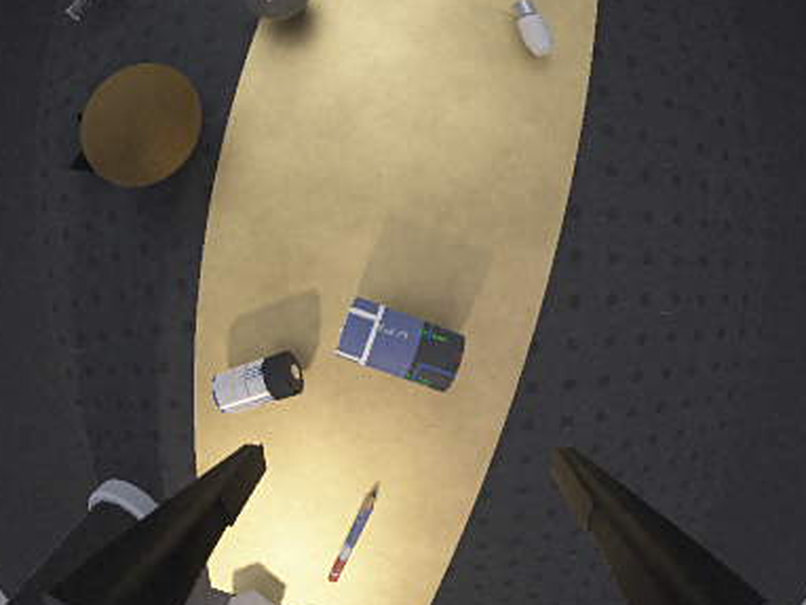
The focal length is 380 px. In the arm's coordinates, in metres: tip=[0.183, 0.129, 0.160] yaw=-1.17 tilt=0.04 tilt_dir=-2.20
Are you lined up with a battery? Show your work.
Battery: pixel (399, 344)
Where the gripper would land: (406, 351)
Gap right in the image ≈ -0.003 m
Gap up in the image ≈ 0.004 m
Image right, in the arm's axes = (cos(yaw), sin(yaw)) = (cos(-1.17), sin(-1.17)) = (0.390, -0.921)
Image up, in the arm's axes = (-sin(yaw), cos(yaw)) = (0.921, 0.390)
Move = gap right × image right + gap up × image up = -0.003 × (0.390, -0.921) + 0.004 × (0.921, 0.390) = (0.003, 0.004) m
Target = tip + move = (0.183, 0.129) + (0.003, 0.004) = (0.186, 0.133) m
Length of the move = √(0.003² + 0.004²) = 0.005 m
Lined up (within 0.02 m)? 0.005 < 0.02, so yes
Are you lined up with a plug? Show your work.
Plug: pixel (532, 28)
Where the gripper would land: (406, 351)
Gap right in the image ≈ 0.070 m
Gap up in the image ≈ 0.182 m
Image right, in the arm's axes = (cos(yaw), sin(yaw)) = (cos(-1.17), sin(-1.17)) = (0.390, -0.921)
Image up, in the arm's axes = (-sin(yaw), cos(yaw)) = (0.921, 0.390)
Move = gap right × image right + gap up × image up = 0.070 × (0.390, -0.921) + 0.182 × (0.921, 0.390) = (0.195, 0.007) m
Target = tip + move = (0.183, 0.129) + (0.195, 0.007) = (0.378, 0.136) m
Length of the move = √(0.195² + 0.007²) = 0.195 m
Lined up (within 0.02 m)? 0.195 ≥ 0.02, so no
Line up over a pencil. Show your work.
Pencil: pixel (351, 538)
Where the gripper would land: (406, 351)
Gap right in the image ≈ -0.039 m
Gap up in the image ≈ -0.149 m
Image right, in the arm's axes = (cos(yaw), sin(yaw)) = (cos(-1.17), sin(-1.17)) = (0.390, -0.921)
Image up, in the arm's axes = (-sin(yaw), cos(yaw)) = (0.921, 0.390)
Move = gap right × image right + gap up × image up = -0.039 × (0.390, -0.921) + (-0.149) × (0.921, 0.390) = (-0.152, -0.022) m
Target = tip + move = (0.183, 0.129) + (-0.152, -0.022) = (0.031, 0.107) m
Length of the move = √((-0.152)² + (-0.022)²) = 0.154 m
Lined up before the move (within 0.02 m)? 0.154 ≥ 0.02, so no
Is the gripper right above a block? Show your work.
Block: pixel (72, 144)
Where the gripper would land: (406, 351)
Gap right in the image ≈ -0.213 m
Gap up in the image ≈ 0.136 m
Image right, in the arm's axes = (cos(yaw), sin(yaw)) = (cos(-1.17), sin(-1.17)) = (0.390, -0.921)
Image up, in the arm's axes = (-sin(yaw), cos(yaw)) = (0.921, 0.390)
Move = gap right × image right + gap up × image up = -0.213 × (0.390, -0.921) + 0.136 × (0.921, 0.390) = (0.042, 0.249) m
Target = tip + move = (0.183, 0.129) + (0.042, 0.249) = (0.225, 0.378) m
Length of the move = √(0.042² + 0.249²) = 0.253 m
Lined up (within 0.02 m)? 0.253 ≥ 0.02, so no
